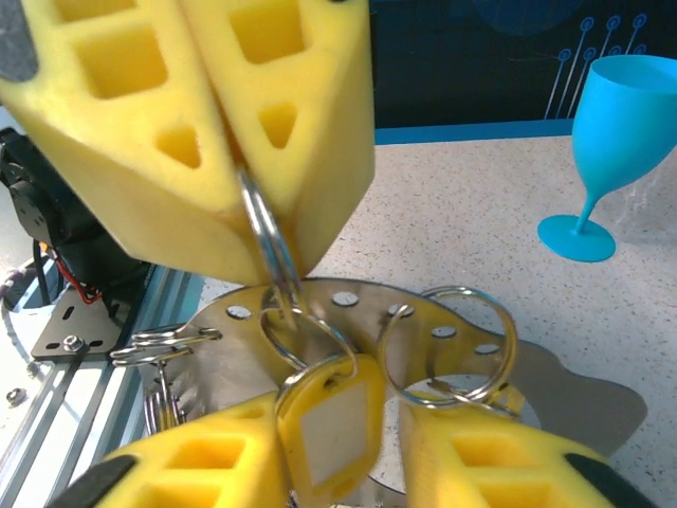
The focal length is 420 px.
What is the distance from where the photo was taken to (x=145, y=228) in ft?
0.191

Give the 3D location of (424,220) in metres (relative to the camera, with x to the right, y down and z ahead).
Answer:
(0.093, -0.041, 0.456)

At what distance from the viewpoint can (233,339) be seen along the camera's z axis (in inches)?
3.52

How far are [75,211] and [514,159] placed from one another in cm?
50.5

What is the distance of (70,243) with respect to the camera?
322 millimetres

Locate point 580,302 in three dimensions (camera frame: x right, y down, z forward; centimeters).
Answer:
(21.2, 3.9, 36.3)

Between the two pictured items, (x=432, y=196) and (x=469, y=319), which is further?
(x=432, y=196)

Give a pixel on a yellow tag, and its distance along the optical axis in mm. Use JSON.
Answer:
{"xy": [330, 429], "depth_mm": 81}

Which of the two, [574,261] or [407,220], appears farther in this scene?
[407,220]

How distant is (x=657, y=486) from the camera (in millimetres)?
252

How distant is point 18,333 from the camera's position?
0.354m

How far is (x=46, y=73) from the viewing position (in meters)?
0.051

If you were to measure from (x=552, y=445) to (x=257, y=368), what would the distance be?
0.197 feet

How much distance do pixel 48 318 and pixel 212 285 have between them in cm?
14.5

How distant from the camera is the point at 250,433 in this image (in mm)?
71

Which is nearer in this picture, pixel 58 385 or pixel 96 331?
pixel 58 385

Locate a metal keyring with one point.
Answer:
(277, 277)

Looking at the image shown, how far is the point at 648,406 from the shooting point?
0.290 m

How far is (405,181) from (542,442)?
470mm
